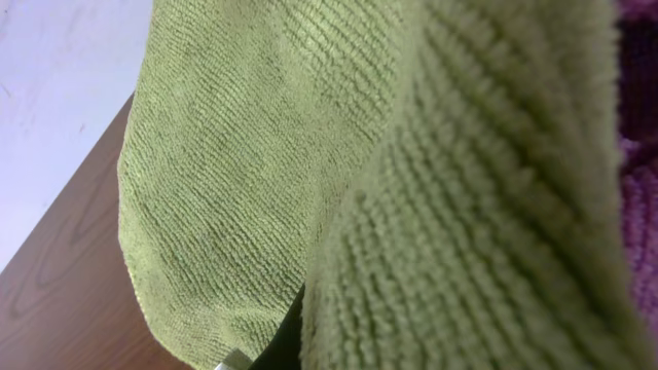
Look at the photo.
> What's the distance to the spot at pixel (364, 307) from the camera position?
0.064 m
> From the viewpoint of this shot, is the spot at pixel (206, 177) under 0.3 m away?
yes
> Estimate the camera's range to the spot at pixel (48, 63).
0.336 m
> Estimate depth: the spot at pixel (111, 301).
0.269 m
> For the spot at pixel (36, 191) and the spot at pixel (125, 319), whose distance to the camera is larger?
the spot at pixel (36, 191)
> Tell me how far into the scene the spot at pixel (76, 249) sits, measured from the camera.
0.353 m
